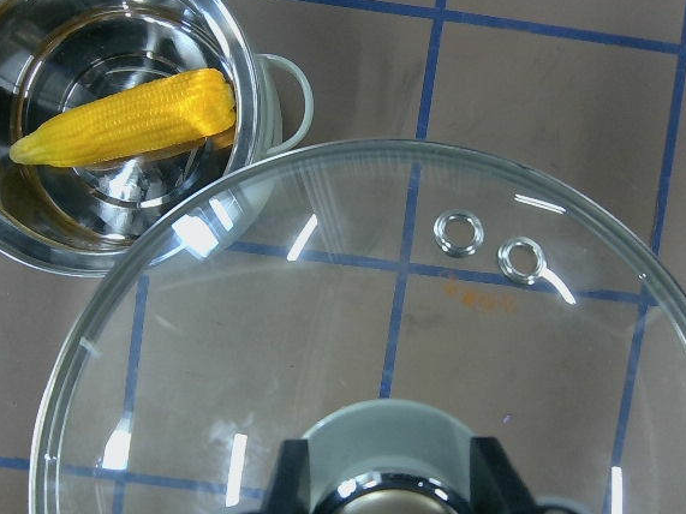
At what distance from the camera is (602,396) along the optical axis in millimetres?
487

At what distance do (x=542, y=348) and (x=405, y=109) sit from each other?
0.25m

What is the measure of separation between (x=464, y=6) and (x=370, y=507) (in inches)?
19.41

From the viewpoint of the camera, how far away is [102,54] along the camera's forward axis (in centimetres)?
47.1

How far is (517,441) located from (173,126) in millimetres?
396

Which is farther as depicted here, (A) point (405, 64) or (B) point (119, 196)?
(A) point (405, 64)

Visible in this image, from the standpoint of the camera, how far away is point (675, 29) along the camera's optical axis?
1.687 feet

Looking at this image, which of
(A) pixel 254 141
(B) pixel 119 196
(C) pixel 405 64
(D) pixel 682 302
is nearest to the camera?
(D) pixel 682 302

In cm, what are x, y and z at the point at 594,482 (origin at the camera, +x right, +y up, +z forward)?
(22.3, -20.0, 48.8)

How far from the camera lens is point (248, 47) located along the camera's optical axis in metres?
0.39

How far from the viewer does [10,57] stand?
0.43m

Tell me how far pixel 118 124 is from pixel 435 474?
384 mm

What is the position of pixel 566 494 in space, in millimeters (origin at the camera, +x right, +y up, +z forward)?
(197, -209, 484)

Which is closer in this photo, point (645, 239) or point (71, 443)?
point (71, 443)

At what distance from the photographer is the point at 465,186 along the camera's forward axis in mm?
210

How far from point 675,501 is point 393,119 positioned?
0.39m

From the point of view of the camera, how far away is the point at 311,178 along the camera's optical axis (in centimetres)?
21.6

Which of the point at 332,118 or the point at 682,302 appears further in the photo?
the point at 332,118

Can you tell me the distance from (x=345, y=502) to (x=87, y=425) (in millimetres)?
122

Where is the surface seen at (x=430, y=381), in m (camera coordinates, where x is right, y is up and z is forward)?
(0.078, -0.111, 0.494)

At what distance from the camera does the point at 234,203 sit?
0.22 meters

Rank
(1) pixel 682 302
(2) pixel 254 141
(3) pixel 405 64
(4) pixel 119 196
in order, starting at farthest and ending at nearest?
(3) pixel 405 64 → (4) pixel 119 196 → (2) pixel 254 141 → (1) pixel 682 302

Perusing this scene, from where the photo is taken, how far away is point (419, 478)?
135 millimetres
